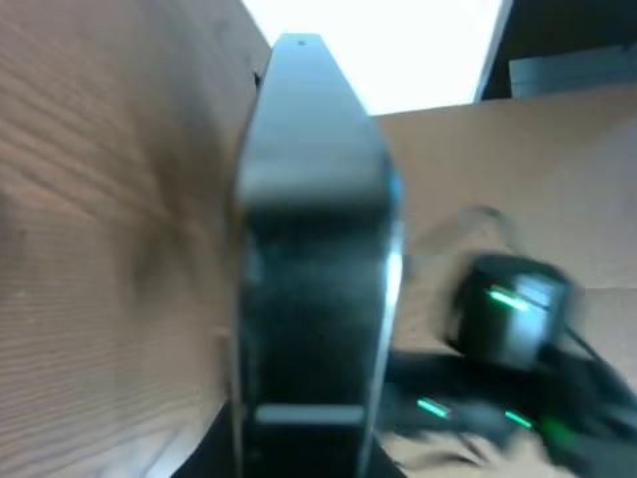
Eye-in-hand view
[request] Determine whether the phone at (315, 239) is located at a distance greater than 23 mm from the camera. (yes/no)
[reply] yes
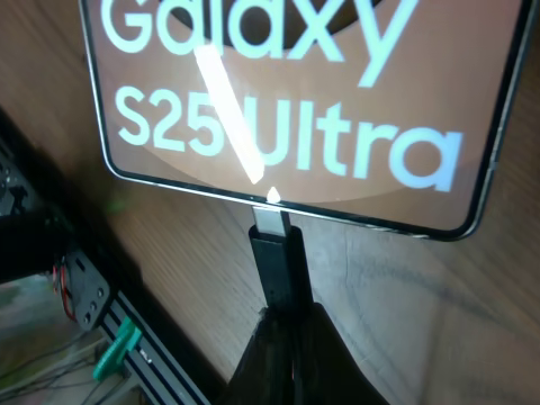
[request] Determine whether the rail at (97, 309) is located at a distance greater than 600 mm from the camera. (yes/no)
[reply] no
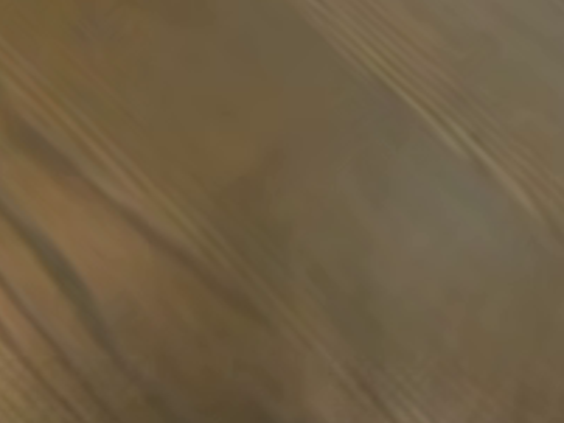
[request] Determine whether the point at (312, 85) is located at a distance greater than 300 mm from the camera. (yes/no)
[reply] yes
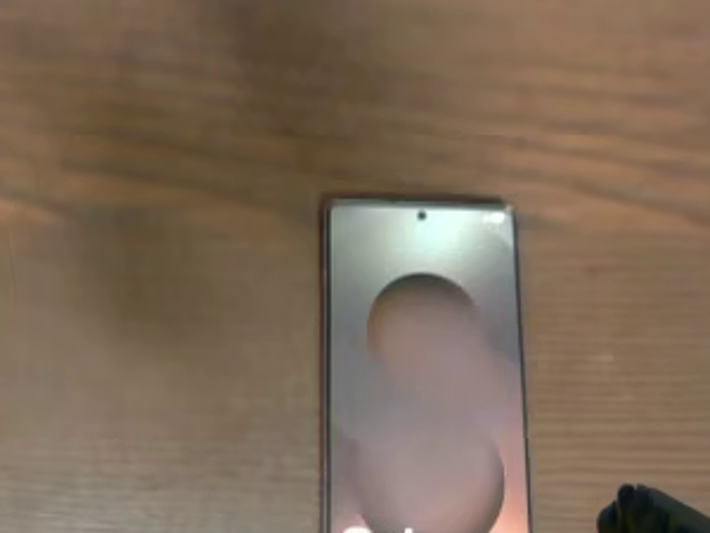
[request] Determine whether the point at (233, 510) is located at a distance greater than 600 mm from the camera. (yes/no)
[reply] no
